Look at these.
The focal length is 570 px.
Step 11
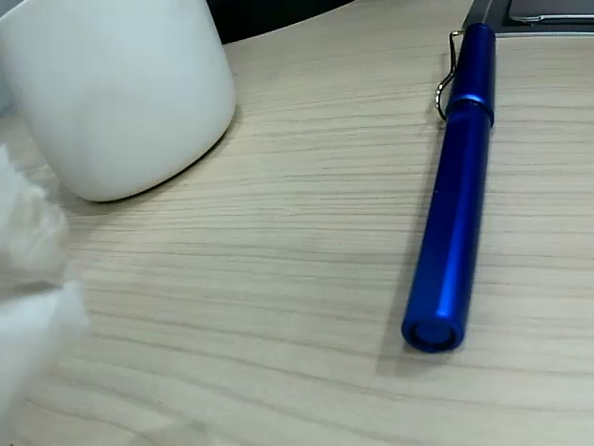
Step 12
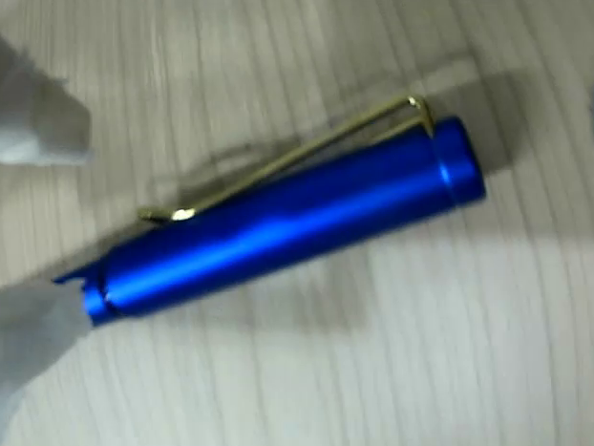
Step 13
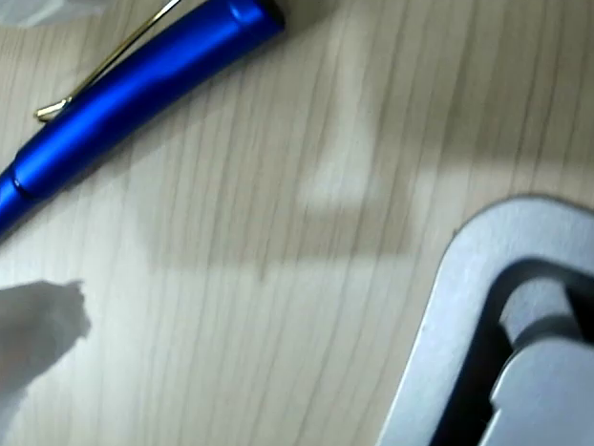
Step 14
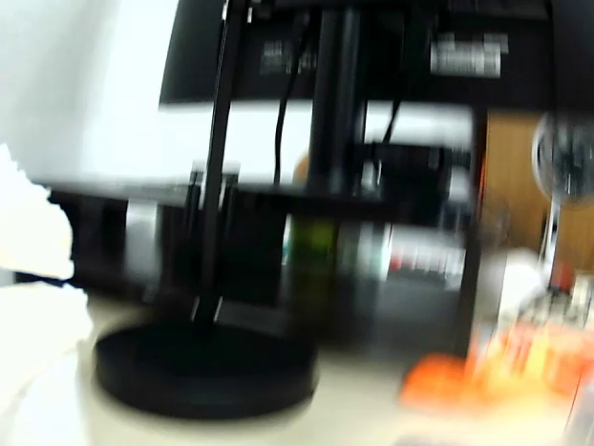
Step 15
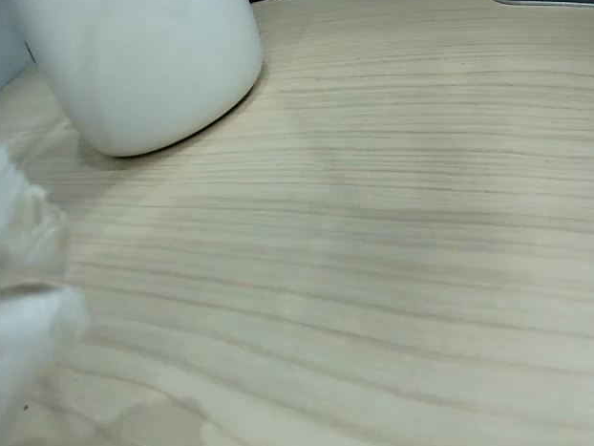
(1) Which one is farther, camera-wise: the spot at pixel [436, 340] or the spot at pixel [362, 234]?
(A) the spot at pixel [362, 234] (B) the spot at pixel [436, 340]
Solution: A
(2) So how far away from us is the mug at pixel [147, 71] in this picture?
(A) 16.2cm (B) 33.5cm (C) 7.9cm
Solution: A
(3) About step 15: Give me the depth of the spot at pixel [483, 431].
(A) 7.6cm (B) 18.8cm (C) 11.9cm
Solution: A
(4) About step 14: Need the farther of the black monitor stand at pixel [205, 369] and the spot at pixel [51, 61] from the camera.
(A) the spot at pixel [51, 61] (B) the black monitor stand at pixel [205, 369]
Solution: A
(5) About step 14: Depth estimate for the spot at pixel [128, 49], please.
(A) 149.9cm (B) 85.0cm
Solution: B
